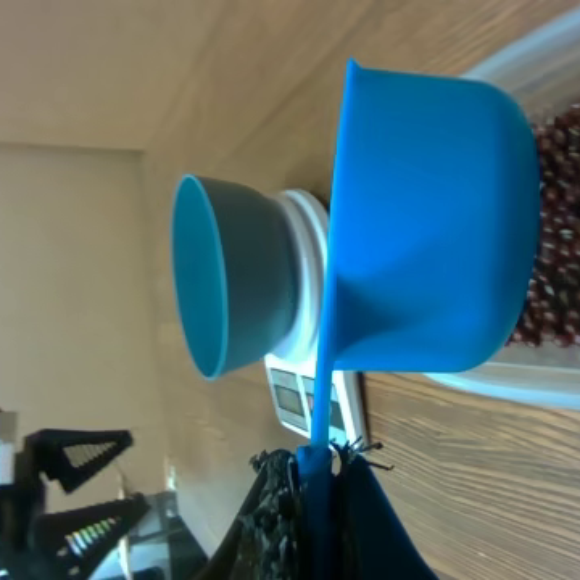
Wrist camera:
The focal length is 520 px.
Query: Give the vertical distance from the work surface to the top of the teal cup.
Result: It reaches 4.2 in.
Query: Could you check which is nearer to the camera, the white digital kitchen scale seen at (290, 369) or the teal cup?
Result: It looks like the teal cup is nearer.
